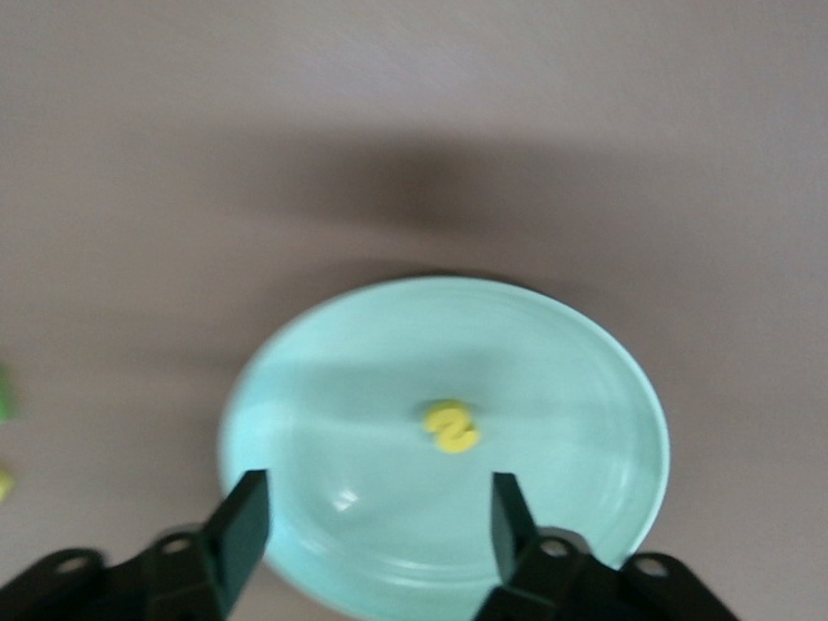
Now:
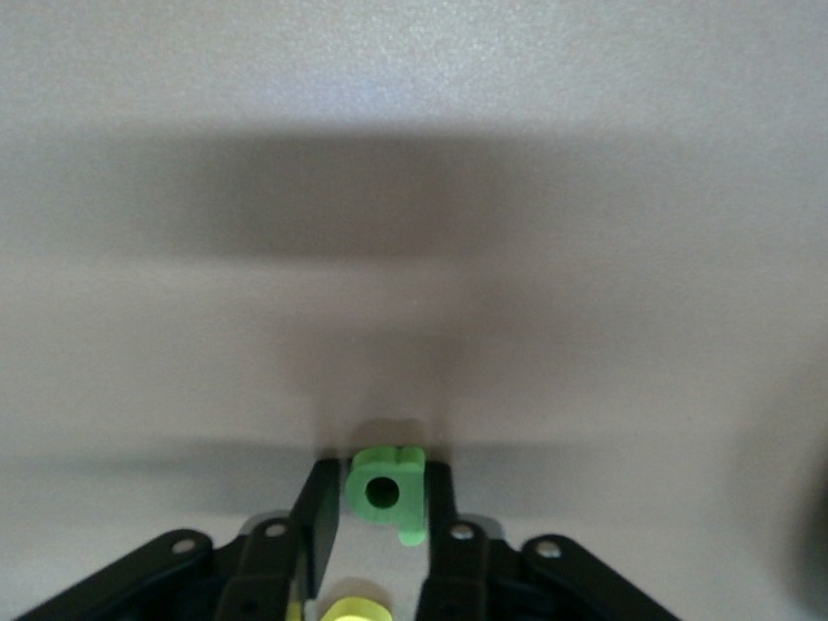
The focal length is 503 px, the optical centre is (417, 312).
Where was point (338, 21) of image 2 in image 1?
out of view
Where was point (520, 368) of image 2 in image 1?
[31, 321]
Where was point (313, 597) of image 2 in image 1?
on the gripper
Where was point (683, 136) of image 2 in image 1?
[88, 191]
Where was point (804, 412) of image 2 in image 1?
[218, 370]
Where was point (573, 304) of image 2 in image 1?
[52, 284]
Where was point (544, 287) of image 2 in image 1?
[31, 272]
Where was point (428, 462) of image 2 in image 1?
on the gripper
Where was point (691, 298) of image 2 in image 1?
[123, 288]
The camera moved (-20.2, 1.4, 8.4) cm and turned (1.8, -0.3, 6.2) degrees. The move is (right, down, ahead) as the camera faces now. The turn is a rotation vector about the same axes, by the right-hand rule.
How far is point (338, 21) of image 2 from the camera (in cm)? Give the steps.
Match in image 1: out of view, so can't triangulate
Depth by eye: about 11.2 cm
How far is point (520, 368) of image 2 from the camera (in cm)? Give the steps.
Match in image 1: (31, 321)
Lens distortion: small
Without the rotation = (31, 321) rotated by (-1.8, 0.3, -6.2) degrees = (38, 378)
Disparity in x = 38 - 520 = -482 px
Pixels from centre = 38 - 417 = -379 px
Depth = (focal length * move right - pixels from centre * move ahead) / disparity = (503 * (-20.2) - (-379) * 8.4) / (-482) = (-10160.6 - (-3183.6)) / (-482) = -6977 / (-482) = 14.5 cm
